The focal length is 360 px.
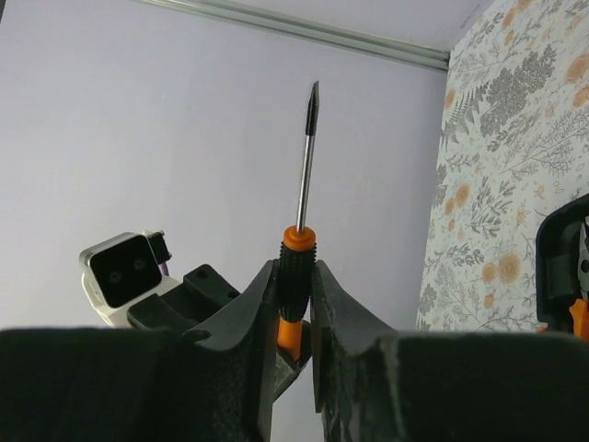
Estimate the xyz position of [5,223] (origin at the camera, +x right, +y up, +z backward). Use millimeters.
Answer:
(-561, 4, -682)

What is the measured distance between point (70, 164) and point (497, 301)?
2.568ft

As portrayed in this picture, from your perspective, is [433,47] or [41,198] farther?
[433,47]

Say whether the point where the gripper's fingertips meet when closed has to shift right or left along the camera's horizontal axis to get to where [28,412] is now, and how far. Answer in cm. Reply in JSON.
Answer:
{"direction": "left", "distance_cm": 2.2}

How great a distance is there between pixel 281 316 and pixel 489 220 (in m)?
0.465

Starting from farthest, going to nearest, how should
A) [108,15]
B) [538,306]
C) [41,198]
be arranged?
1. [108,15]
2. [41,198]
3. [538,306]

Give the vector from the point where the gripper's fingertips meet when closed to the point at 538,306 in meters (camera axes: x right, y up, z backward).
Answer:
(0.235, -0.060, -0.198)

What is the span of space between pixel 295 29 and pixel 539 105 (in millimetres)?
526

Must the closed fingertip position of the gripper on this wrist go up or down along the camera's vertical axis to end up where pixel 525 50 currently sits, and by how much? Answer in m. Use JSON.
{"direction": "up", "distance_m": 0.265}

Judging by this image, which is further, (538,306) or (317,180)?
(317,180)

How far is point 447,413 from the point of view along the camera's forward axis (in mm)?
30

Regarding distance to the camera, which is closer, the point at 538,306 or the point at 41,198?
the point at 538,306

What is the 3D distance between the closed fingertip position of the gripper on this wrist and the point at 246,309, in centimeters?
5.8

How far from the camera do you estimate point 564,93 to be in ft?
1.354

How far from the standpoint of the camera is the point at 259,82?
0.770 m

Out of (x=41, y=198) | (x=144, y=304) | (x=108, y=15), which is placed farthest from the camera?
(x=108, y=15)

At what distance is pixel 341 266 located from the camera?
73.4 cm

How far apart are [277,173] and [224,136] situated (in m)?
0.135

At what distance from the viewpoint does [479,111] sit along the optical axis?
59.9 cm

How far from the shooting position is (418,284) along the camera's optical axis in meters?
0.744

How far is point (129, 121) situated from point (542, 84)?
714 millimetres

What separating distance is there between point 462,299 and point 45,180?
31.00 inches

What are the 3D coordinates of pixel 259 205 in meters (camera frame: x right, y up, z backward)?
(-0.078, 0.039, -0.733)

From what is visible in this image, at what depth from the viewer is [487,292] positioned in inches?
19.08

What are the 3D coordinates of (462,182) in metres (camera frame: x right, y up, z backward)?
(0.279, 0.072, -0.609)

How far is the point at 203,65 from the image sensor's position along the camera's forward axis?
764mm

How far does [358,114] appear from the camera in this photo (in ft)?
2.568
